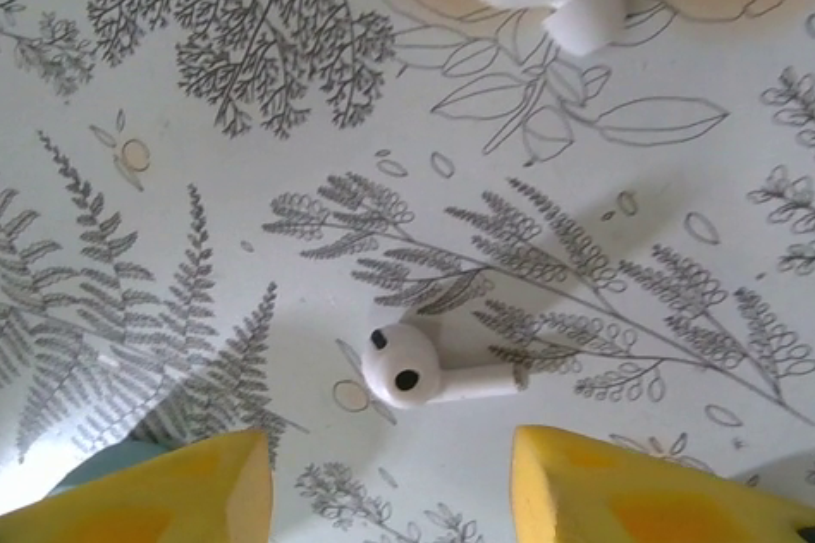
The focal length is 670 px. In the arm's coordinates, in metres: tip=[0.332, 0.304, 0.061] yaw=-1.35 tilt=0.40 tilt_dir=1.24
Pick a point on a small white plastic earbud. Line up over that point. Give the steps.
Small white plastic earbud: pixel (408, 366)
Going straight down, the gripper lands at: (468, 327)
Gap right in the picture ≈ -0.011 m
Gap up in the picture ≈ -0.007 m
Picture right, in the arm's axes = (cos(yaw), sin(yaw)) = (cos(-1.35), sin(-1.35)) = (0.219, -0.976)
Picture up, in the arm's axes = (-sin(yaw), cos(yaw)) = (0.976, 0.219)
Move = gap right * picture right + gap up * picture up = -0.011 * (0.219, -0.976) + (-0.007) * (0.976, 0.219) = (-0.009, 0.009) m
Goal = tip + move = (0.332, 0.304) + (-0.009, 0.009) = (0.323, 0.313) m
Length of the move = sqrt((-0.009)^2 + 0.009^2) = 0.013 m
Lined up to begin with (within 0.02 m)? 0.013 < 0.02, so yes
